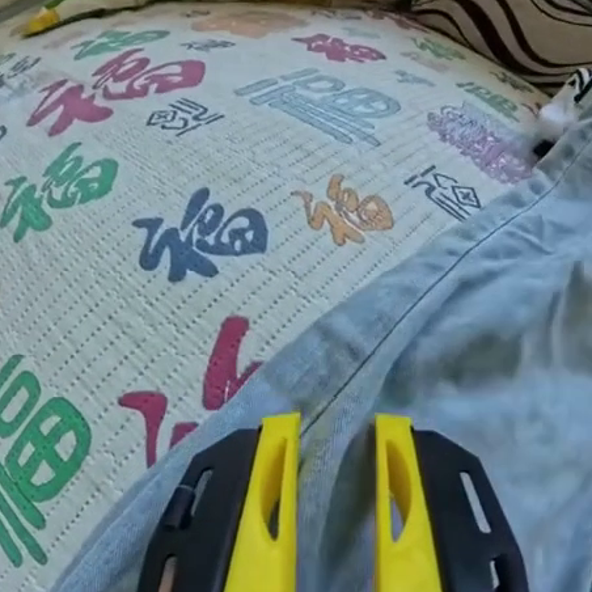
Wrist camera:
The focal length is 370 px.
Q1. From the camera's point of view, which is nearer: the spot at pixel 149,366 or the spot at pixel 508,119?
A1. spot at pixel 149,366

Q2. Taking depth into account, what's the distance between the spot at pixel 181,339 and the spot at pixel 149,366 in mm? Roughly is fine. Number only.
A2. 22

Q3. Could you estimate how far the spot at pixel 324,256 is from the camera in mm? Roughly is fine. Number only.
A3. 242

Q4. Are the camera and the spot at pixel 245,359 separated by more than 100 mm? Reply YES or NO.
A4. YES.

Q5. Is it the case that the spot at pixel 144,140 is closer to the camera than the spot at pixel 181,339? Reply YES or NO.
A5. NO.

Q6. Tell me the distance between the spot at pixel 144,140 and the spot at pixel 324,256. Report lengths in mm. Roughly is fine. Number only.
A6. 204

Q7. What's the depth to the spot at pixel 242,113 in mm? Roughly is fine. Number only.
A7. 345

